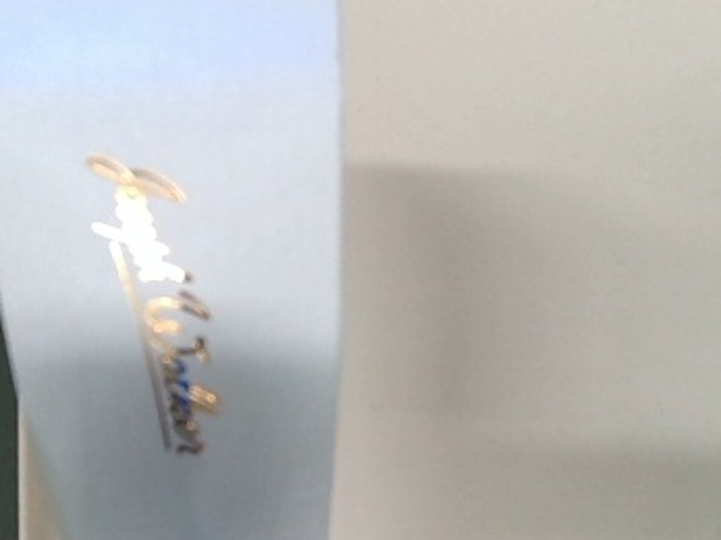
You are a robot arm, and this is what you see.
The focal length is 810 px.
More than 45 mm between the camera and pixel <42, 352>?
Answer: Yes
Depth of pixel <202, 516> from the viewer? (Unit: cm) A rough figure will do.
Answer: Approximately 7 cm
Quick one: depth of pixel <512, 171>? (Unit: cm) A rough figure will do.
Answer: Approximately 28 cm
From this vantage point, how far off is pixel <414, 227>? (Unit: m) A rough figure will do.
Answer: Approximately 0.28 m
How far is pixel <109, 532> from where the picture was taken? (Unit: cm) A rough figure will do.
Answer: Approximately 7 cm
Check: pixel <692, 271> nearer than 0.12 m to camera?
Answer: No
